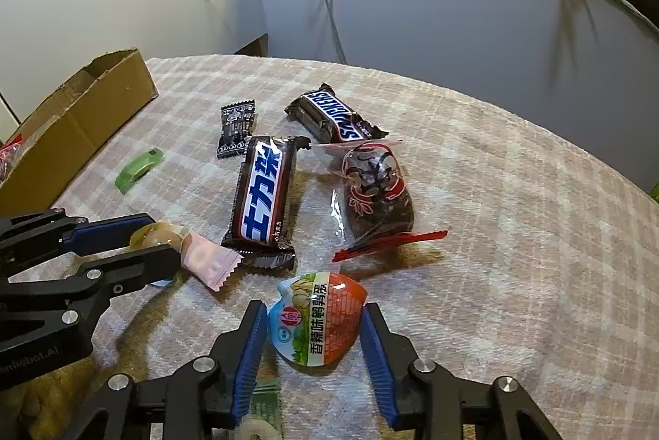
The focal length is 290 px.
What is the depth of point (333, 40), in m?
0.589
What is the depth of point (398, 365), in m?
0.078
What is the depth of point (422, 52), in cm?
50.3
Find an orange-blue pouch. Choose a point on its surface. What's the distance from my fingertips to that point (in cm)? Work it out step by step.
Where the fingertips would meet: at (312, 316), depth ≈ 12.9 cm
Orange-blue pouch: at (320, 321), depth ≈ 11.3 cm
Ahead = object depth − fingertip depth = 11.3 − 12.9 = -1.6 cm
Right of the fingertips ≈ 0.3 cm
Down from the fingertips ≈ -0.3 cm
Straight-line distance = √(ahead² + right² + down²) = √((-1.6)² + 0.3² + (-0.3)²) = 1.7 cm
